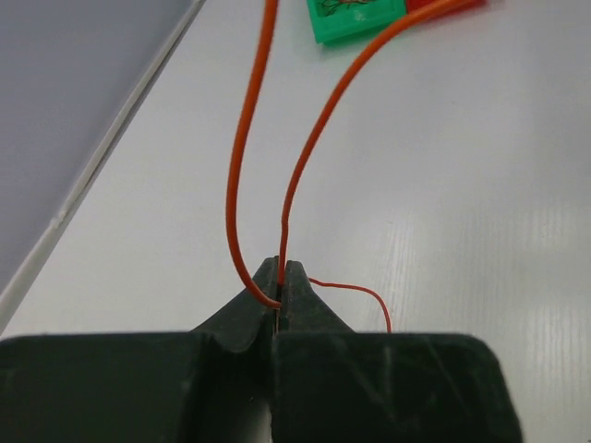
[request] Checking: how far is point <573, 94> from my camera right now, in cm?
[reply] 36.4 cm
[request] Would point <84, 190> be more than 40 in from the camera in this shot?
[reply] no
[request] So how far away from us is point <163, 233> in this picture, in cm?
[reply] 42.2 cm
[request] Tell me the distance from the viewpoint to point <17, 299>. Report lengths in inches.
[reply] 17.3 in
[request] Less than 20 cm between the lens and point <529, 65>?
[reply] no
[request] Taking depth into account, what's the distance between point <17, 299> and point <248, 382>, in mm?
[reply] 521 mm
